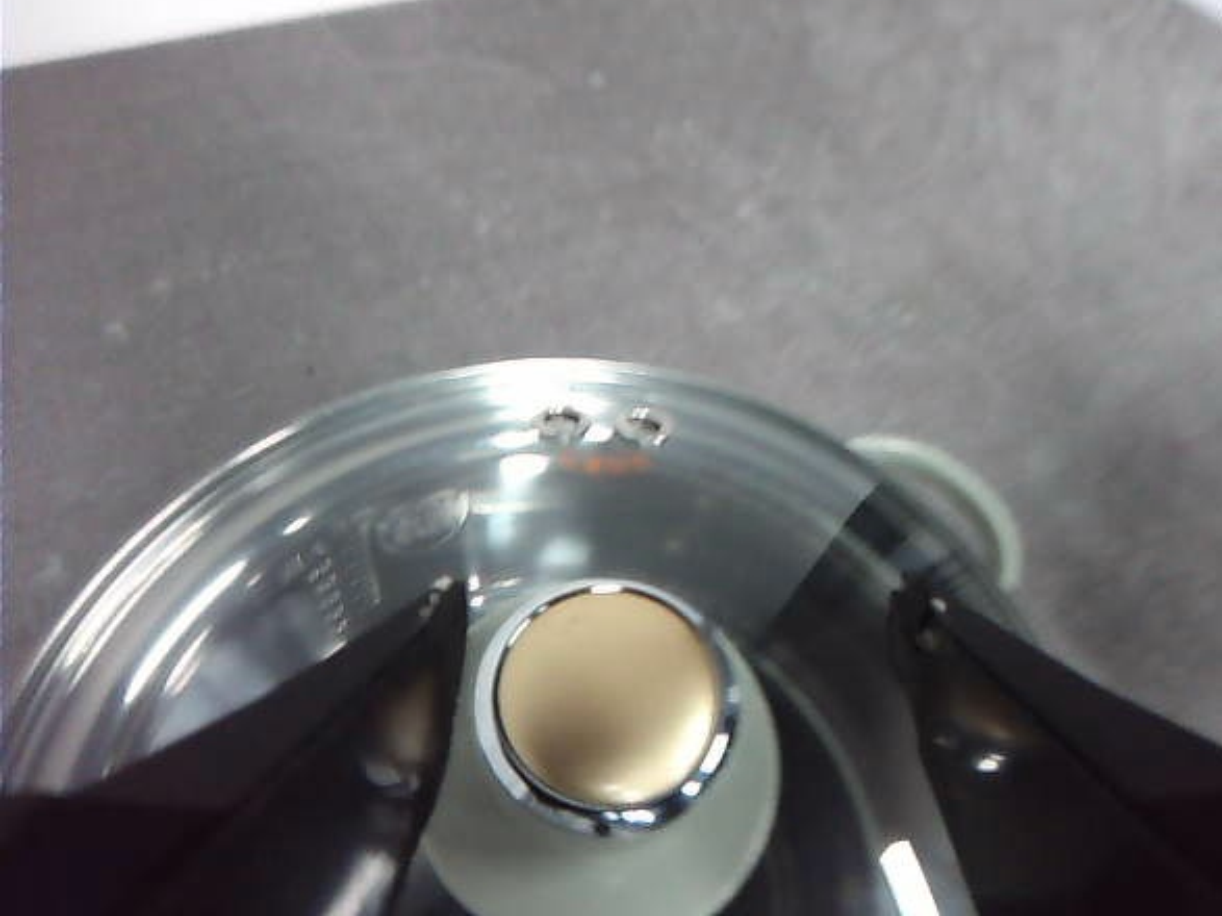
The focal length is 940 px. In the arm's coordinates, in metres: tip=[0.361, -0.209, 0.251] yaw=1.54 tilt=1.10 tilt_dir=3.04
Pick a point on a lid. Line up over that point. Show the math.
Lid: at (502, 544)
Going straight down, the gripper lands at: (651, 730)
Offset right in the image: about -0.038 m
Offset up in the image: about 0.093 m
Image right, in the arm's axes = (cos(yaw), sin(yaw)) = (cos(1.54), sin(1.54)) = (0.031, 1.000)
Image up, in the arm's axes = (-sin(yaw), cos(yaw)) = (-1.000, 0.031)
Move = offset right * image right + offset up * image up = -0.038 * (0.031, 1.000) + 0.093 * (-1.000, 0.031) = (-0.094, -0.035) m
New position = tip + move = (0.361, -0.209) + (-0.094, -0.035) = (0.267, -0.244) m
Length of the move = sqrt((-0.094)^2 + (-0.035)^2) = 0.100 m
Already lined up (within 0.02 m)? 0.100 >= 0.02, so no
